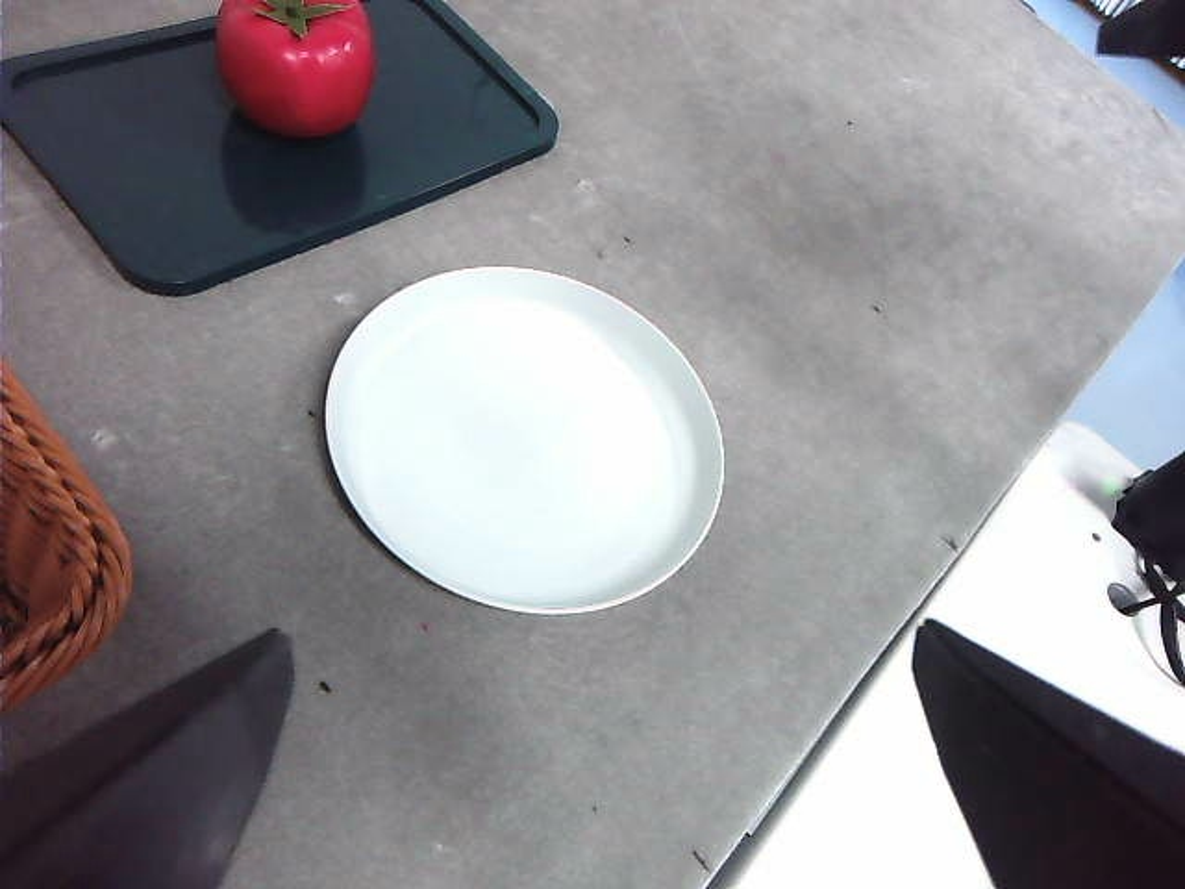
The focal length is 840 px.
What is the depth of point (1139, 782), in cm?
7.9
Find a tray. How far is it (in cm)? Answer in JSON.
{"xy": [195, 199], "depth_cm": 41.4}
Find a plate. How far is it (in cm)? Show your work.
Position in the image: (528, 449)
Edges: (330, 384), (718, 495)
Span in pixels = sqrt((718 - 330)**2 + (495 - 384)**2) = 404 px
True span ~ 18.7 cm
Depth = focal length * true span / span in pixels = 840 * 18.7 / 404 = 38.9 cm
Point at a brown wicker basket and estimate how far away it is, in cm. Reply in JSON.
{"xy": [63, 545], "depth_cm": 26.3}
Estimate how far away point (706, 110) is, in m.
0.60
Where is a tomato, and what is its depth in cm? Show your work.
Position in the image: (293, 60)
Edges: (219, 68), (374, 68)
Span in pixels = 374 - 219 = 155 px
True span ~ 7.6 cm
Depth = focal length * true span / span in pixels = 840 * 7.6 / 155 = 41.2 cm
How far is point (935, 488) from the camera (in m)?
0.47
